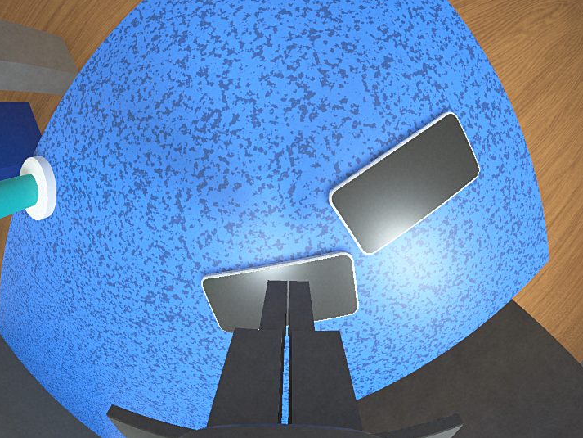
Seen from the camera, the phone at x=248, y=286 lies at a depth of 9.7 inches.
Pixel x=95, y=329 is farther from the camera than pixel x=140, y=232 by 2.0 inches.
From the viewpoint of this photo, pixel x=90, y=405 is 15.7 inches away.
